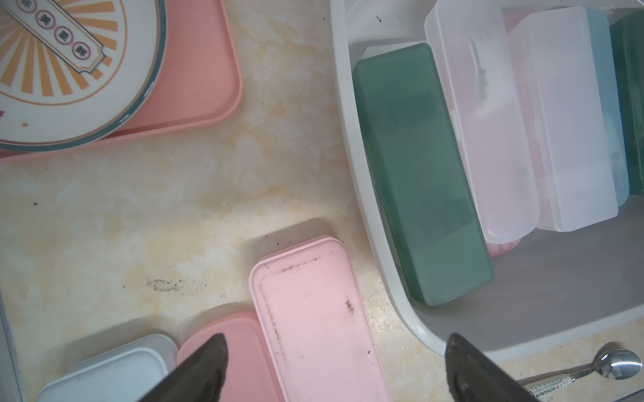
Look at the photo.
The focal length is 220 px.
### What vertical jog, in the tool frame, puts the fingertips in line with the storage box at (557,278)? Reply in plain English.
In the tool frame, the vertical correction needed to align with the storage box at (557,278) is 6.8 cm down.

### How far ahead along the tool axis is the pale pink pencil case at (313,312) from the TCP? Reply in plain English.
Around 7.4 cm to go.

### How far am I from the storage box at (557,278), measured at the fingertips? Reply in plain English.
My estimate: 26.1 cm.

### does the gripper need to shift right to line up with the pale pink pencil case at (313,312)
no

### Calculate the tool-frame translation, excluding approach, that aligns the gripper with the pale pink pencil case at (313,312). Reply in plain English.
It's 1.3 cm left and 7.3 cm down in the gripper's frame.

